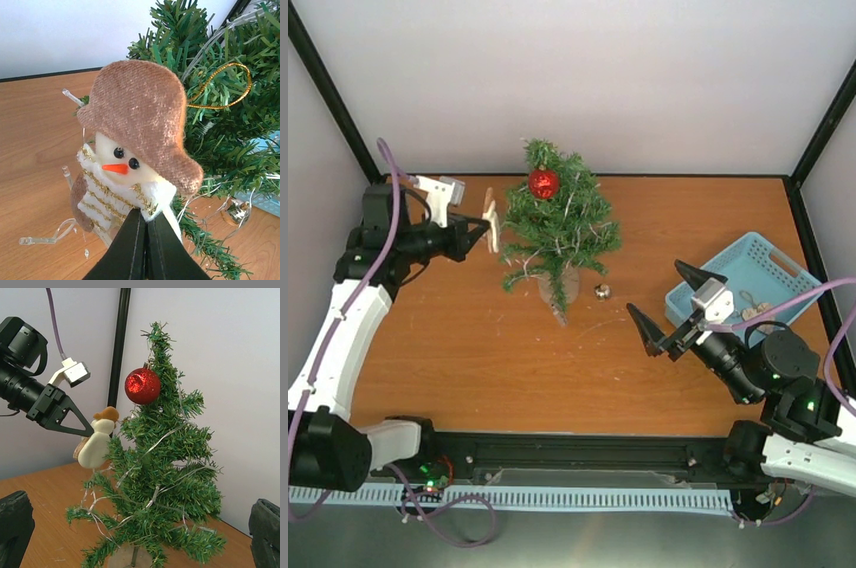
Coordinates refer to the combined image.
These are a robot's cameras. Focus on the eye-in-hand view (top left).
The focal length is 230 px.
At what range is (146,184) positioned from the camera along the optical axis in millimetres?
85

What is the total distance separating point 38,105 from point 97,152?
1.389 feet

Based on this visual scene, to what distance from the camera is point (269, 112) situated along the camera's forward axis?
0.142 m

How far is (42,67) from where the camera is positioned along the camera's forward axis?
1.764 ft

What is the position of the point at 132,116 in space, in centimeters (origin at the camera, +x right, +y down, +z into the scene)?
(-0.3, -0.8, 8.2)

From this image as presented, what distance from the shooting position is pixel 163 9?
6.41 inches

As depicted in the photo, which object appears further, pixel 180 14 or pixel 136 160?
pixel 180 14

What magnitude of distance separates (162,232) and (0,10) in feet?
1.576

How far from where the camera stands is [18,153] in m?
0.397

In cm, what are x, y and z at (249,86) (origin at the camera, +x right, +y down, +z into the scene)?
(5.9, -2.9, 12.0)

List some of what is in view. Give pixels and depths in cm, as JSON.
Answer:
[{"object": "snowman ornament", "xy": [134, 146], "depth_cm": 8.3}, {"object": "small metallic bell", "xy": [236, 211], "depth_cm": 30.7}]

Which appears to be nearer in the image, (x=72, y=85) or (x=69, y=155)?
(x=69, y=155)

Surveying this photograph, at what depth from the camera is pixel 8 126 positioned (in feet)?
1.379

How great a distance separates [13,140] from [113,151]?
379 mm

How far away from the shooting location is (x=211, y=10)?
2.343 ft

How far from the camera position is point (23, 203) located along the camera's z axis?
353 mm

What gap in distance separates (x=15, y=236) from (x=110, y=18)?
483 mm

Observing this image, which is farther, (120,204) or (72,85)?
(72,85)
